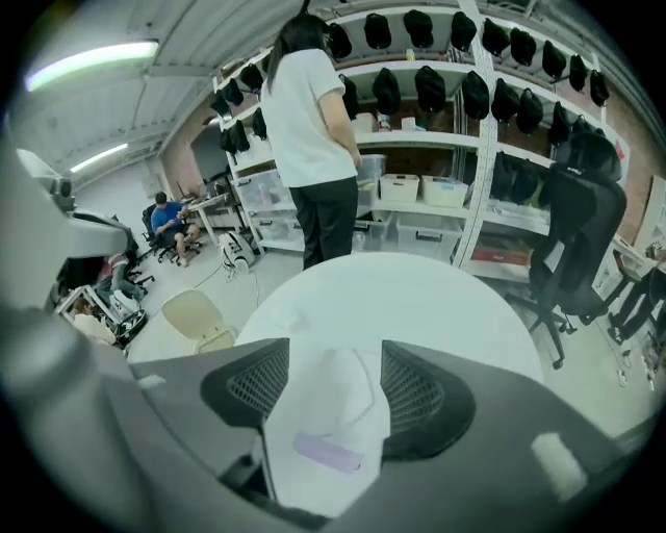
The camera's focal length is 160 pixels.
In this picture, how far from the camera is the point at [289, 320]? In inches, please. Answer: Estimated at 9.7in.
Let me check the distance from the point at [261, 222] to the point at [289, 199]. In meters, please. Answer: Roughly 0.468m.
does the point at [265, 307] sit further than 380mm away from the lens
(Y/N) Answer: N.
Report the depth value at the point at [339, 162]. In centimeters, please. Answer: About 54.5cm from the camera.
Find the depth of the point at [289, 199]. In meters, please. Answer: Depth: 1.221m.
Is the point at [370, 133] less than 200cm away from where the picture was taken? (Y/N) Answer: Y.
